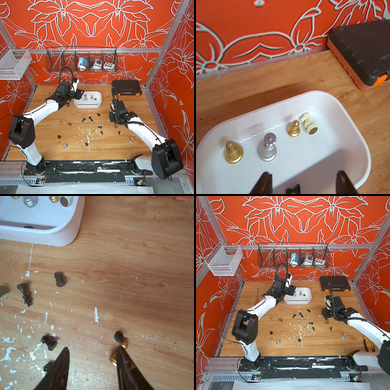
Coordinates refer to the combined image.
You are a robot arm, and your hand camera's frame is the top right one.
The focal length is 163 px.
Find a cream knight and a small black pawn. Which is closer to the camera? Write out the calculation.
Cream knight: at (309, 123), depth ≈ 32.3 cm
Small black pawn: at (293, 190), depth ≈ 26.3 cm
Depths: 26.3 < 32.3
Answer: small black pawn
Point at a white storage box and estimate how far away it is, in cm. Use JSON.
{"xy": [331, 155], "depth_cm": 31.3}
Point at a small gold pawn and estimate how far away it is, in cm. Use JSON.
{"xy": [294, 128], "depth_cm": 30.7}
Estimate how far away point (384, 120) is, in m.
0.389
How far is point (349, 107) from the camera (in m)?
0.390
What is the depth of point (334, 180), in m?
0.289
